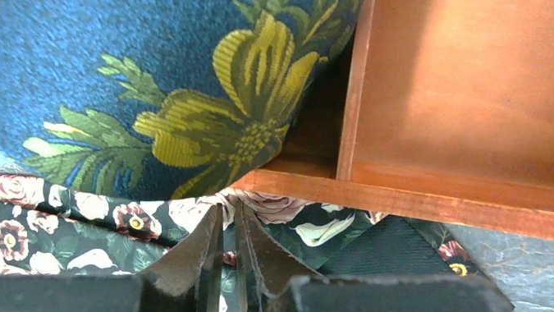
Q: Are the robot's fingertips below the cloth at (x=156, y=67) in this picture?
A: yes
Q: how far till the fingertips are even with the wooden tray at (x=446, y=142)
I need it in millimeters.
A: 5 millimeters
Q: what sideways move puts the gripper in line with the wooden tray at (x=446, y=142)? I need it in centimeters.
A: right 7.7 centimeters
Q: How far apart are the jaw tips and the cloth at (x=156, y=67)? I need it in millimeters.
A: 103 millimeters
